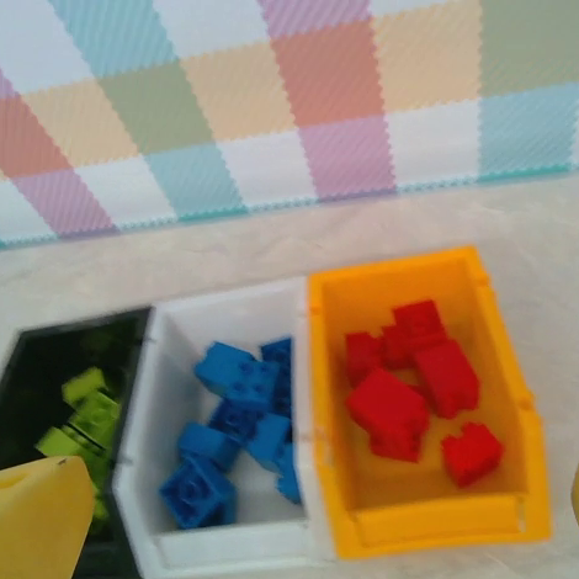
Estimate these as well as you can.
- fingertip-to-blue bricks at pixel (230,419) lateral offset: Left by 71 millimetres
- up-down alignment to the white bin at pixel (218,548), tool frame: Down by 187 millimetres
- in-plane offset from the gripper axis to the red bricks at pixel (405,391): Right by 49 millimetres, down by 114 millimetres
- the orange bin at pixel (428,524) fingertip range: 205 millimetres
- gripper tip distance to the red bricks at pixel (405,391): 218 millimetres
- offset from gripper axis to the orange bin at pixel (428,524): Right by 56 millimetres, down by 159 millimetres
